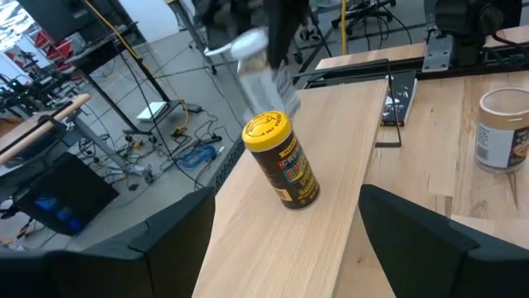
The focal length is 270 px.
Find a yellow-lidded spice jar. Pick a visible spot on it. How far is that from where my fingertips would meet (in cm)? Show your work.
Where the fingertips would meet: at (291, 198), depth ~ 11.0 cm
Yellow-lidded spice jar: at (269, 136), depth ~ 24.3 cm
Forward = object depth - fingertip depth = 24.3 - 11.0 = 13.3 cm
Right of the fingertips ~ -0.8 cm
Down from the fingertips ~ -3.2 cm
Straight-line distance = sqrt(forward**2 + right**2 + down**2) = sqrt(13.3**2 + (-0.8)**2 + (-3.2)**2) = 13.7 cm
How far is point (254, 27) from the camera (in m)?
0.339
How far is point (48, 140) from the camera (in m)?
2.069
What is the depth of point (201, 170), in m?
2.004
